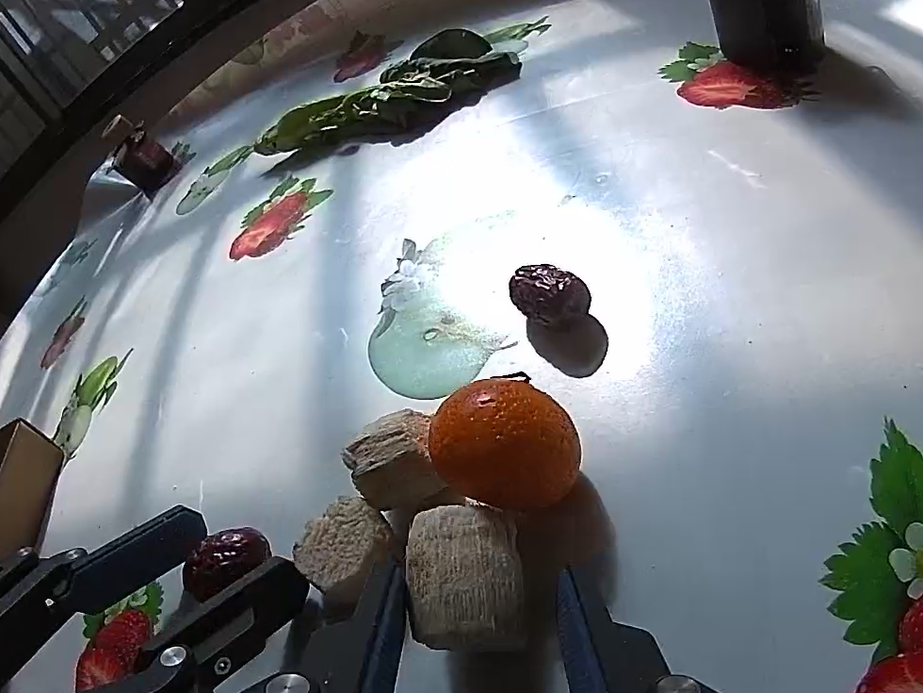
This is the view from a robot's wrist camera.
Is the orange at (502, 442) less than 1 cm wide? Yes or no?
No

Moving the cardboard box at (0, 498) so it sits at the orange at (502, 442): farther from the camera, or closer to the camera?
closer

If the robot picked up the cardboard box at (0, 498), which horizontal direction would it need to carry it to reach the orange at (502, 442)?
right

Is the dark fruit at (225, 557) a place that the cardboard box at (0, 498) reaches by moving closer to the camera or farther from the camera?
closer

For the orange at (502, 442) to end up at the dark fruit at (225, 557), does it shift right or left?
left

